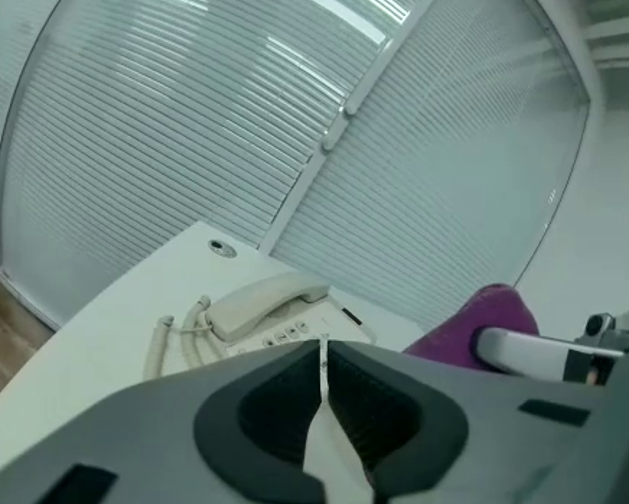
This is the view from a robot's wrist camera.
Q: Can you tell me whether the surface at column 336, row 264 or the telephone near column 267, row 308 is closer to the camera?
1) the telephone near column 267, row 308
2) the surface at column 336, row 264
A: 1
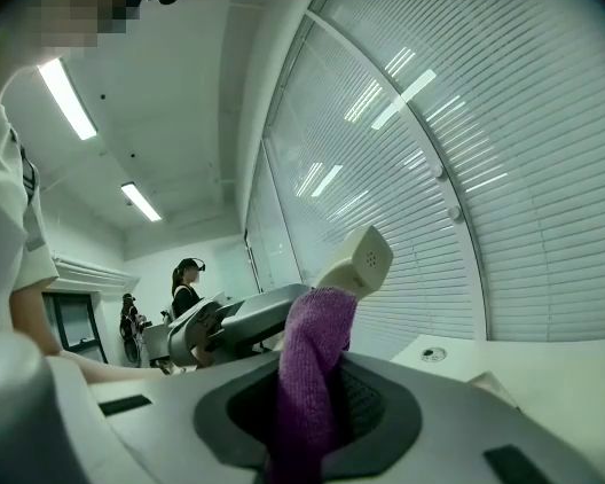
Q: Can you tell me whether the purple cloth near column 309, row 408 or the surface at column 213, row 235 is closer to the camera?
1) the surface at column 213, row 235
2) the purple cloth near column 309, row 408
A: 2
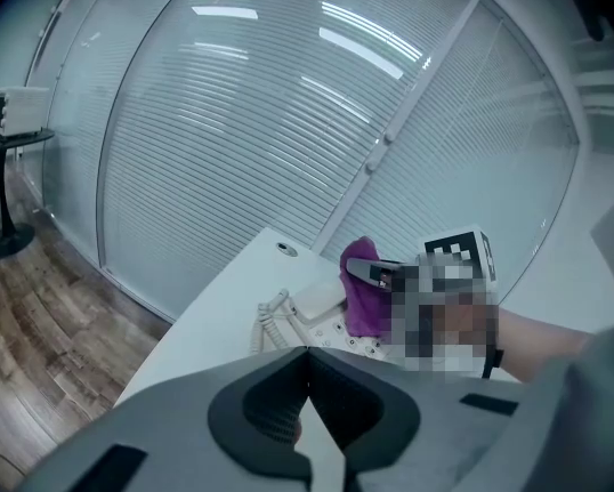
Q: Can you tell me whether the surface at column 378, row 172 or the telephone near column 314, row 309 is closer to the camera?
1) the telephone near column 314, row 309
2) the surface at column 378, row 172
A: 1
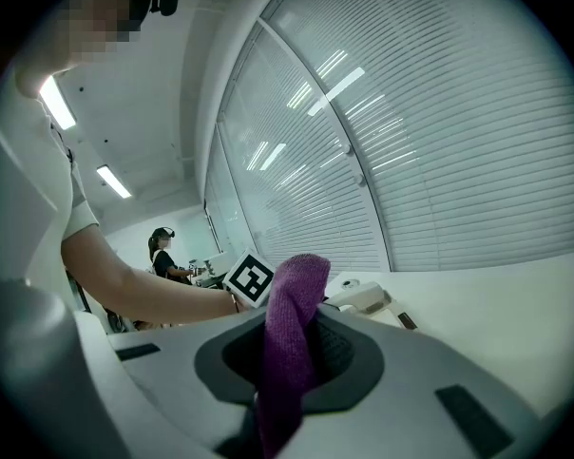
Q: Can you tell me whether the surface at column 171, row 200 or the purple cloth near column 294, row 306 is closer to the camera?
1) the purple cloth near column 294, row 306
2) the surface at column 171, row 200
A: 1
